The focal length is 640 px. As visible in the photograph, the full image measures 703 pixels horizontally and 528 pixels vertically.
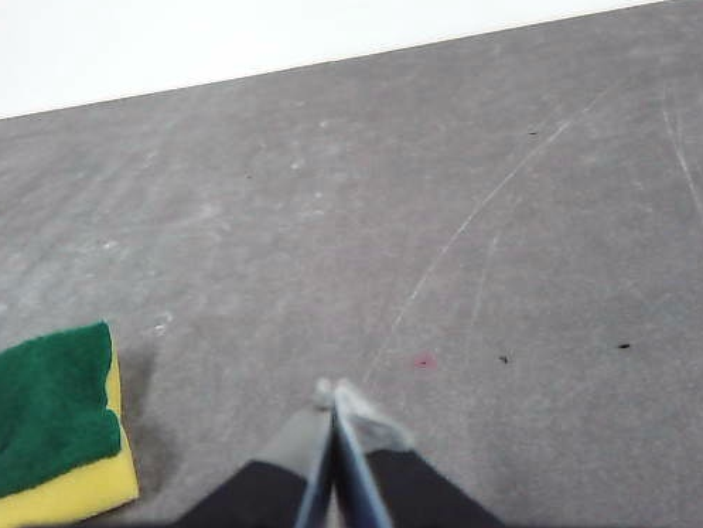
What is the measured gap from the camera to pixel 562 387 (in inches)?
11.03

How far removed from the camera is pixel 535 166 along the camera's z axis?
1.478 ft

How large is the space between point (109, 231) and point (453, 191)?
26.1 cm

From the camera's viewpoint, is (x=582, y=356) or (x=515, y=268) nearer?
(x=582, y=356)

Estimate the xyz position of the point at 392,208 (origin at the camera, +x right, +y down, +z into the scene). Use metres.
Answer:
(0.028, -0.038, 0.439)

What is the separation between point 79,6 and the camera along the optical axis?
2.423ft

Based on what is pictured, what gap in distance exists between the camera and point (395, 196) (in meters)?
0.454

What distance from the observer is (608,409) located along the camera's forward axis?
26.5 centimetres

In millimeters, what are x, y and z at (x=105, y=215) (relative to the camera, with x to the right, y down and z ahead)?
(-198, -39, 511)

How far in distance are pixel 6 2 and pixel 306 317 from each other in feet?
2.073

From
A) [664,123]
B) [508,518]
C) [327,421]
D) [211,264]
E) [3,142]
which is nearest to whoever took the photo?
[327,421]

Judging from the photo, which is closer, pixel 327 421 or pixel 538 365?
pixel 327 421

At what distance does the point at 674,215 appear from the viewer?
1.214 feet

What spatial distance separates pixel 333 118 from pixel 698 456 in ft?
1.463

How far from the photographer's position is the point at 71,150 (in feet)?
2.179

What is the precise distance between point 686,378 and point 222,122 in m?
0.506

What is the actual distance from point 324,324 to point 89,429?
0.131m

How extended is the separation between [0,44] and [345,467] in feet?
2.744

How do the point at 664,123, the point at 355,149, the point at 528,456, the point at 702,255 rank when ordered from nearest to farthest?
the point at 528,456 → the point at 702,255 → the point at 664,123 → the point at 355,149

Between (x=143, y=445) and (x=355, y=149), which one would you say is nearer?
(x=143, y=445)

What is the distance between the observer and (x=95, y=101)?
804 mm

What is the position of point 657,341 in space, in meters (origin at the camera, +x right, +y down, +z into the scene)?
(0.138, 0.035, 0.292)

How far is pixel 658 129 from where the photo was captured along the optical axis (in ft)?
1.515
